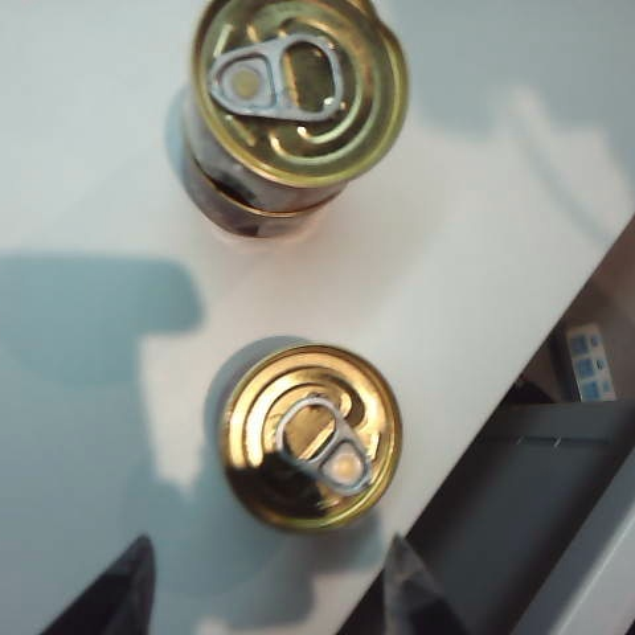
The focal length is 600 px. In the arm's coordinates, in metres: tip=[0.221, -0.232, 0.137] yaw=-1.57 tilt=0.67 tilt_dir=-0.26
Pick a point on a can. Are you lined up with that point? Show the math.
Can: pixel (310, 420)
Going straight down, the gripper lands at: (239, 489)
Offset right in the image: about 0.020 m
Offset up in the image: about 0.019 m
Image right, in the arm's axes = (cos(yaw), sin(yaw)) = (cos(-1.57), sin(-1.57)) = (0.001, -1.000)
Image up, in the arm's axes = (-sin(yaw), cos(yaw)) = (1.000, 0.001)
Move = offset right * image right + offset up * image up = 0.020 * (0.001, -1.000) + 0.019 * (1.000, 0.001) = (0.019, -0.020) m
New position = tip + move = (0.221, -0.232) + (0.019, -0.020) = (0.240, -0.252) m
Distance to move = sqrt(0.019^2 + (-0.020)^2) = 0.028 m
Lined up (within 0.02 m)? 0.028 >= 0.02, so no
